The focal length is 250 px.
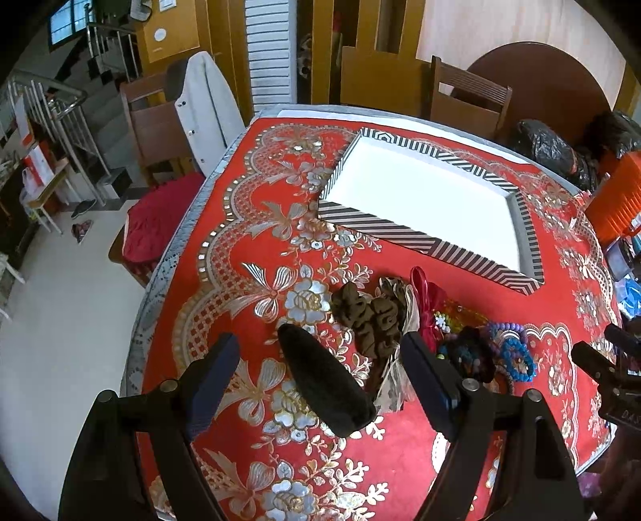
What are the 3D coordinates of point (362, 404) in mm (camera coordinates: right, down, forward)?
(30, 97, 155)

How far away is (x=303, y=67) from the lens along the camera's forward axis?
0.87 m

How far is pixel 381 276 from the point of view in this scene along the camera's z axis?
26.8cm

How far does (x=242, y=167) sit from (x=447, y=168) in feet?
1.18

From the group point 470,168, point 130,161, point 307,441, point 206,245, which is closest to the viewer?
point 307,441

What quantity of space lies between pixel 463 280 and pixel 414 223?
0.10 m

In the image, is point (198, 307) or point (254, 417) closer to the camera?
point (254, 417)

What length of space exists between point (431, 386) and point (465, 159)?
0.53 metres

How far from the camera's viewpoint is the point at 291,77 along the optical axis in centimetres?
83.2

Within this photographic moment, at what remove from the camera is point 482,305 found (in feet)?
0.82

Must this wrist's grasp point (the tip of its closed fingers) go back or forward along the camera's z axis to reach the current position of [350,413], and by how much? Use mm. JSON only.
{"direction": "forward", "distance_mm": 22}

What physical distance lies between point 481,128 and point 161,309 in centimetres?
117.7

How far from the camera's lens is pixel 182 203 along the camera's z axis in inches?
29.80

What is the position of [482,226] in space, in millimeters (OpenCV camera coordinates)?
(248, -66, 317)

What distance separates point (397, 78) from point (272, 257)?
0.92 m

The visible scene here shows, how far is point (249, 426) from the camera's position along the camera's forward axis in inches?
7.12

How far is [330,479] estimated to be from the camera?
157 millimetres

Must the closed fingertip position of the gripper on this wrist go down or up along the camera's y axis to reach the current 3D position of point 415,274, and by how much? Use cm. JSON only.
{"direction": "up", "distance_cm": 3.0}

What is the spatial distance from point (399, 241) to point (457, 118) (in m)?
0.85

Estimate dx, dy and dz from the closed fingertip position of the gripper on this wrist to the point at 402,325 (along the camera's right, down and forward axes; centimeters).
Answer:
(6.8, 1.2, 6.5)

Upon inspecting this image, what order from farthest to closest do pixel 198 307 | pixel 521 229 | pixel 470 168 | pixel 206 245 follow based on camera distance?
1. pixel 470 168
2. pixel 521 229
3. pixel 206 245
4. pixel 198 307

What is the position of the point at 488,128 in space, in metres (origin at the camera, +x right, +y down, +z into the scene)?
(0.706, -0.596, 0.734)

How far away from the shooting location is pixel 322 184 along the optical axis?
1.137 feet

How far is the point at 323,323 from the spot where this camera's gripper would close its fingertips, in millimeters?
108

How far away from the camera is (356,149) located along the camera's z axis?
0.39m

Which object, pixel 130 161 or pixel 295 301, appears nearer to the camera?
pixel 295 301

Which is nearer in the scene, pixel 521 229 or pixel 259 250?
pixel 259 250
